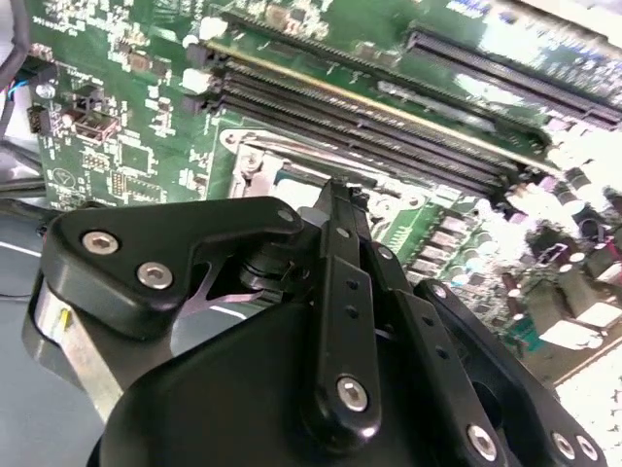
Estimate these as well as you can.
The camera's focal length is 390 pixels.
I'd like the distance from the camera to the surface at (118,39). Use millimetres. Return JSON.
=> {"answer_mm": 159}
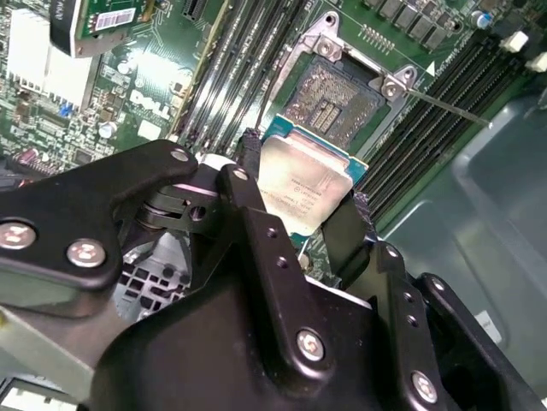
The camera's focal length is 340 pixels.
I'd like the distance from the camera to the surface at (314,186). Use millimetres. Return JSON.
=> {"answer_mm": 146}
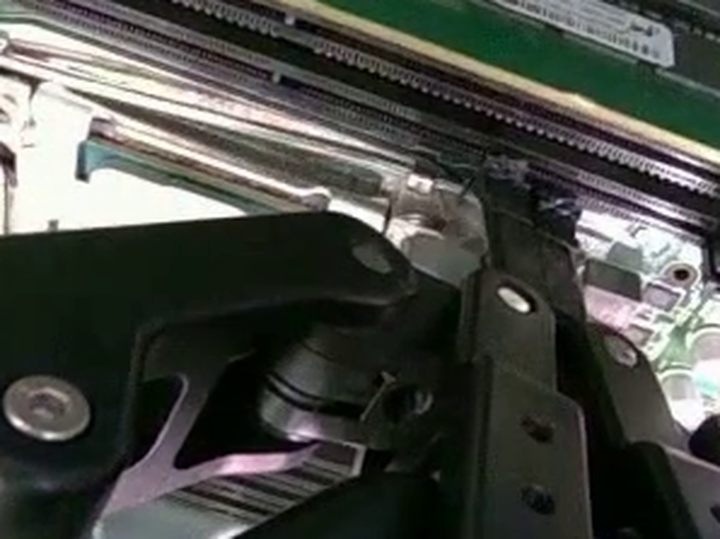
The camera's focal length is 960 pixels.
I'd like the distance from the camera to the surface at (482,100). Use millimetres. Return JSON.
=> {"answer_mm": 139}
